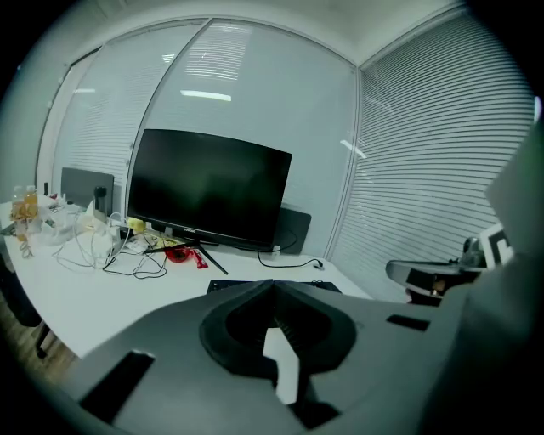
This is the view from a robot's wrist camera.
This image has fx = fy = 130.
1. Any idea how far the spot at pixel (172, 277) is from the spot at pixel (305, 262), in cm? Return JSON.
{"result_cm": 60.0}
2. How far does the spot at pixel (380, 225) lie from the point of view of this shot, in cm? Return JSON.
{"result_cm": 52.1}
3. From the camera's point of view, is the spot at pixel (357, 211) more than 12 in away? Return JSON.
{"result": true}
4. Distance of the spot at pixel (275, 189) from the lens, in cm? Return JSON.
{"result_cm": 45.8}
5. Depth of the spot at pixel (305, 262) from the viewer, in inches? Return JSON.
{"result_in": 26.1}
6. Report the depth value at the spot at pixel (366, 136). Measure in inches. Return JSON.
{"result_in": 25.5}
